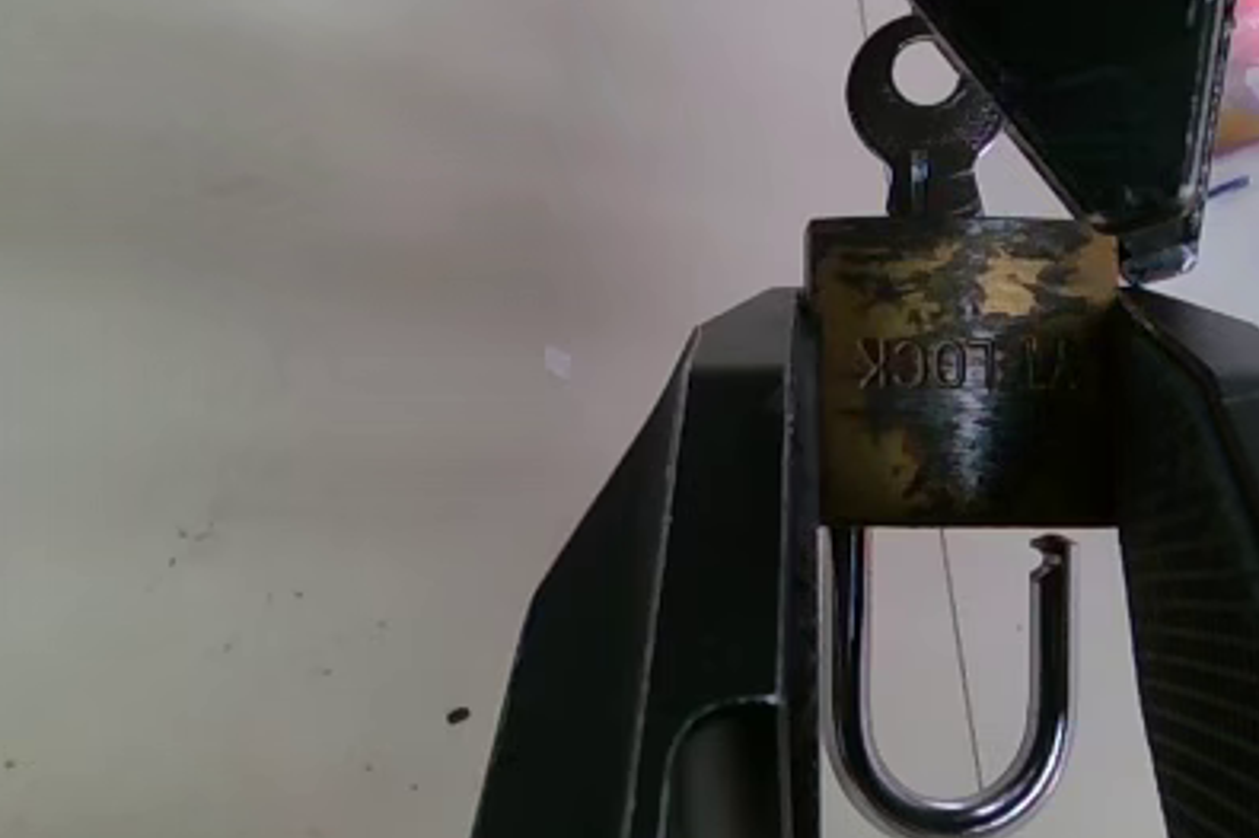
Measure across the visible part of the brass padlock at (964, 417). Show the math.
Physical span ≈ 2.3 cm
Endpoints: (964, 218), (964, 527)
Apparent span = 527 - 218 = 309 px
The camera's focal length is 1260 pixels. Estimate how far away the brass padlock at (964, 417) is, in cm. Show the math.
Depth = focal length * physical span / apparent span = 1260 * 2.3 / 309 = 9.4 cm
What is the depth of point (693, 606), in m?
0.064
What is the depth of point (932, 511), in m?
0.092
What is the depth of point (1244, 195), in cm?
39.2
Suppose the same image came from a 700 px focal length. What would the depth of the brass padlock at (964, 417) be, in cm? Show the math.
Depth = focal length * physical span / apparent span = 700 * 2.3 / 309 = 5.2 cm
